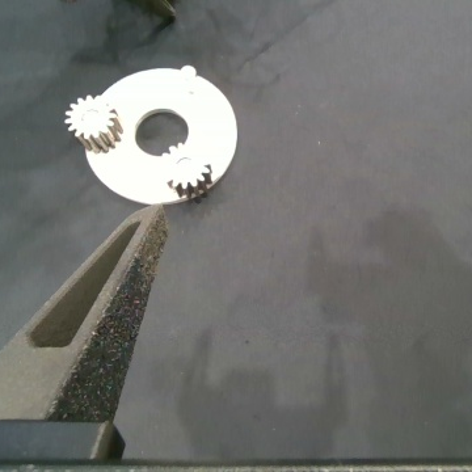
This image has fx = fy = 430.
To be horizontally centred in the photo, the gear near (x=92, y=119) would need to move right.
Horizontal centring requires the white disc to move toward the right.
